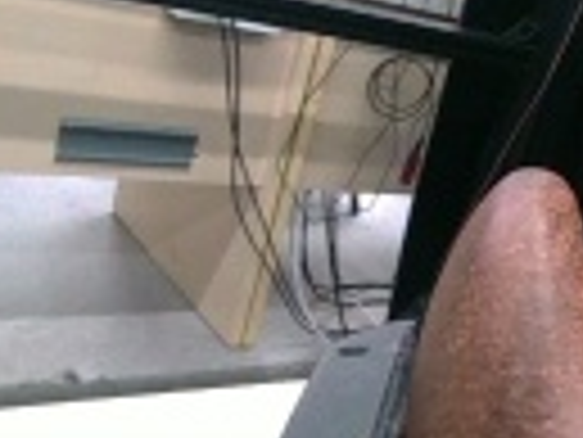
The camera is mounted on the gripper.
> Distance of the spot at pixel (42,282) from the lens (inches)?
~76.3 in.
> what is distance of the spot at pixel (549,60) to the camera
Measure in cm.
~141.4 cm.
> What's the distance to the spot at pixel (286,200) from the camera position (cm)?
~177.5 cm.
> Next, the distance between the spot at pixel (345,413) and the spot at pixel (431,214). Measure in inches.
~58.0 in.
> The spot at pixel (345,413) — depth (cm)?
~9.2 cm.
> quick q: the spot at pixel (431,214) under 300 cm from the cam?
Yes.
